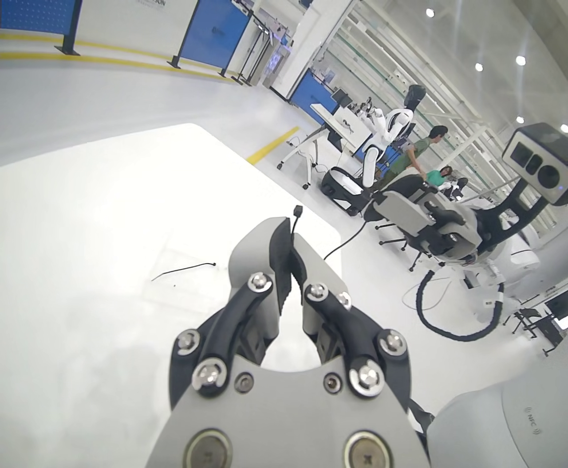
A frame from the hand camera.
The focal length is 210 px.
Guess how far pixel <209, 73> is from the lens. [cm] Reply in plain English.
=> The depth of pixel <209, 73> is 337.8 cm.
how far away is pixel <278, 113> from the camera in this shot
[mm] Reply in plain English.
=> From the viewpoint of this photo, pixel <278, 113> is 4425 mm away.
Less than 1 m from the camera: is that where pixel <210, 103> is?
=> Nope.
